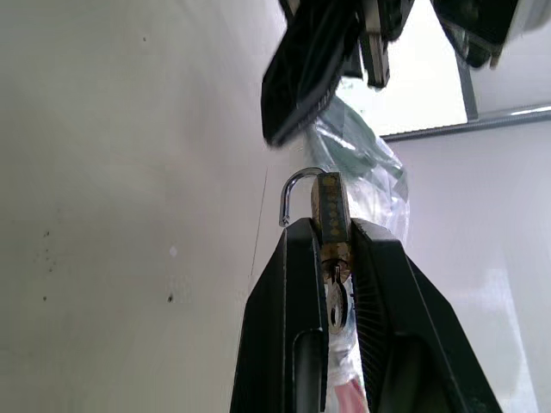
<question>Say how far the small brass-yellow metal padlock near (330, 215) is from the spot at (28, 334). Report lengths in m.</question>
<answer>around 0.111 meters</answer>
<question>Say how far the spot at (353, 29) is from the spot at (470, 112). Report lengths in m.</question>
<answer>around 0.930 meters</answer>
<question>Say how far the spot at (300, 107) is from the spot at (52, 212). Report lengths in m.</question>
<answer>around 0.103 meters</answer>
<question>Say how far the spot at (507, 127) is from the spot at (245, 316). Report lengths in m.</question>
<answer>around 1.032 meters</answer>
